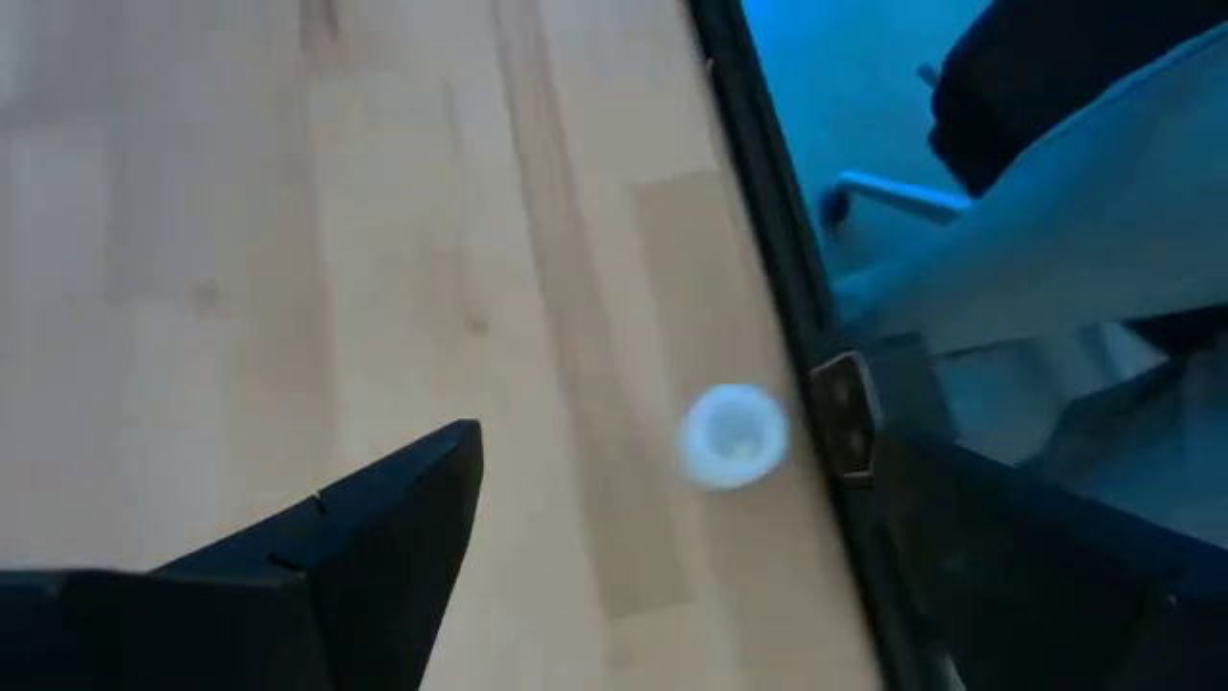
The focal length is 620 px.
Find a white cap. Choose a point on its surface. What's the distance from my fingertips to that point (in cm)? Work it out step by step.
Where the fingertips would meet: pixel (677, 460), depth ≈ 11.0 cm
White cap: pixel (735, 425), depth ≈ 20.2 cm
Forward = object depth - fingertip depth = 20.2 - 11.0 = 9.2 cm
Right of the fingertips ≈ 2.8 cm
Down from the fingertips ≈ 0.5 cm
Straight-line distance = √(forward² + right² + down²) = √(9.2² + 2.8² + 0.5²) = 9.6 cm
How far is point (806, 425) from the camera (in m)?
0.264
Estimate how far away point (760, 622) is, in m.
0.243
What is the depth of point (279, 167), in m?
0.299
